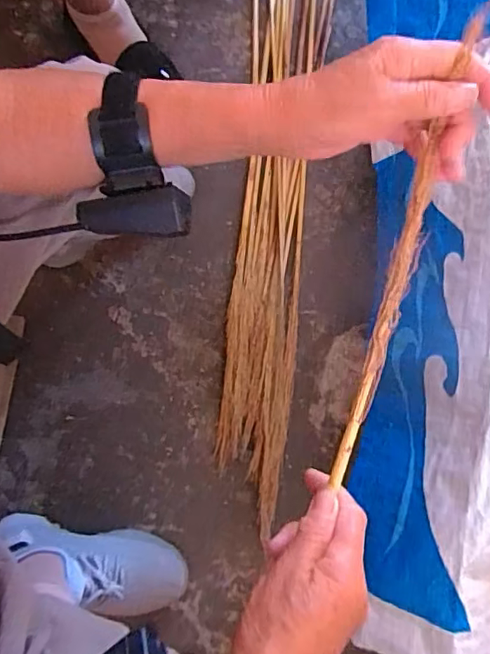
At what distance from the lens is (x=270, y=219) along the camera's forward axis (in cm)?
78.2

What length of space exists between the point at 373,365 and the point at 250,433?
16.35 inches

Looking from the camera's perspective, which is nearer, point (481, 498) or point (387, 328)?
point (387, 328)

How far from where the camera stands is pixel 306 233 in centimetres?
79.6

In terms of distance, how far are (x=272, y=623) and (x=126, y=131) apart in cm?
29.0

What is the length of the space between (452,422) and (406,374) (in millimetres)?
79

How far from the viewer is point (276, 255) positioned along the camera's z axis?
2.549ft

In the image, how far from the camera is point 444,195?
576 millimetres

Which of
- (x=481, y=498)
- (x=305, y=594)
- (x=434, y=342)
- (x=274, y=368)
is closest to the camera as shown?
(x=305, y=594)

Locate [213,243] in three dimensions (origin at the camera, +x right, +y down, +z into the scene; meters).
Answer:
(-0.046, -0.123, 0.776)

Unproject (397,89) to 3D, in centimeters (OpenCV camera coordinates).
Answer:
(8.5, -13.3, 29.4)

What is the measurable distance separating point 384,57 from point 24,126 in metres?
0.213

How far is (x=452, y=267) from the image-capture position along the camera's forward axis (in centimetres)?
56.9

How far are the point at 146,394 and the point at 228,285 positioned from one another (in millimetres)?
184

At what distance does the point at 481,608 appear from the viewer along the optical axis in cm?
52.1

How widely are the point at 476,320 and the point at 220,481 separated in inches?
15.23

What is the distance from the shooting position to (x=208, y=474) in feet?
2.445

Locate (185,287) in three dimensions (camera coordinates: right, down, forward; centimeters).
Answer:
(-8.4, -5.9, 77.1)

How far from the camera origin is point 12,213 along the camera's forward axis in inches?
15.63

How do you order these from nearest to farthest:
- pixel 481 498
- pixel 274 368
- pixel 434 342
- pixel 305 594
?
pixel 305 594, pixel 481 498, pixel 434 342, pixel 274 368

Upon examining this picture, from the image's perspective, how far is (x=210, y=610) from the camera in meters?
0.736

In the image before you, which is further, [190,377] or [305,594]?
[190,377]

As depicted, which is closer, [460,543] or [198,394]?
[460,543]
